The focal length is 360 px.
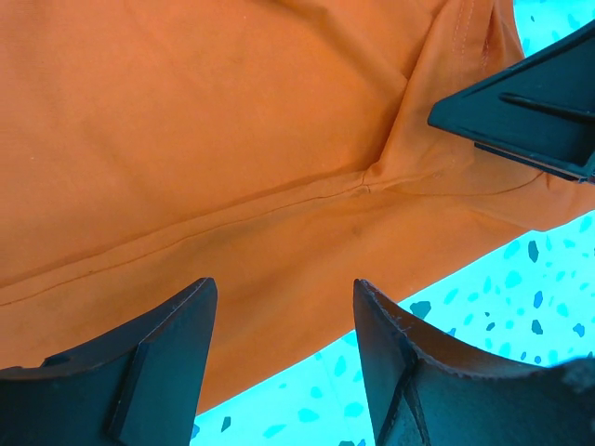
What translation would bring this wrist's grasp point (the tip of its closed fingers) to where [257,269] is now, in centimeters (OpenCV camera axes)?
(-2.0, 0.2, 7.4)

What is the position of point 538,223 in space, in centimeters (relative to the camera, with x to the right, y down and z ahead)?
(19.2, -0.2, 29.3)

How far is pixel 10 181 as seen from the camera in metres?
0.173

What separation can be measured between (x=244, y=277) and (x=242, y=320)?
0.027 m

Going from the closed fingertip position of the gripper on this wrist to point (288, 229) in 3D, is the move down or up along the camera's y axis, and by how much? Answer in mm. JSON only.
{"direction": "up", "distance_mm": 23}

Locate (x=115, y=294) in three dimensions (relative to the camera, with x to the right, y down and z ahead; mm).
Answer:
(-101, 37, 194)

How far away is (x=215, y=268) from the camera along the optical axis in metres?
0.213

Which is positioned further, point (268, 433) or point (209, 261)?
point (268, 433)

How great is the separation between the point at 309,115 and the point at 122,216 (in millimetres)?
125

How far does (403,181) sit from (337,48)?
0.314ft

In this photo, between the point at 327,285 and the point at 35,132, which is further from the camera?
the point at 327,285

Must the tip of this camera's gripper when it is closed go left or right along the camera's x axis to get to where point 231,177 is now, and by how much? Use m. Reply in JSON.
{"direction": "left", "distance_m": 0.034}

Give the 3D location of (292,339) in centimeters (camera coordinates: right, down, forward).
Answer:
(-0.7, 7.4, 23.6)

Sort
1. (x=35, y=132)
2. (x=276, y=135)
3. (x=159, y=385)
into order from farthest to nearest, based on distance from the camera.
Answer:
(x=276, y=135), (x=35, y=132), (x=159, y=385)

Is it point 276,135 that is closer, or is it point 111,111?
point 111,111

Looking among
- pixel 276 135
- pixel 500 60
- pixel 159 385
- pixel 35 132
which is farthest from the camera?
pixel 500 60

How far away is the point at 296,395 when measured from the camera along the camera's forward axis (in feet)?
0.790

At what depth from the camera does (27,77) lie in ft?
0.566

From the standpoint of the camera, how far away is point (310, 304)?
9.37 inches

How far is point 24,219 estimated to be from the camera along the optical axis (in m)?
0.176

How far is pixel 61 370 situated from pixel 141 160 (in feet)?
0.505

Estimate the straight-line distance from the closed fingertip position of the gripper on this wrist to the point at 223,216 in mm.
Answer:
80

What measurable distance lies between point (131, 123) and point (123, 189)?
0.116 feet

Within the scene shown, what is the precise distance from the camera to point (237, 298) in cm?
21.9

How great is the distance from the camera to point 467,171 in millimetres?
259

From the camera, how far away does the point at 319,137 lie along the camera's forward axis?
23.2 cm

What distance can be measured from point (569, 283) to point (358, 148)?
262mm
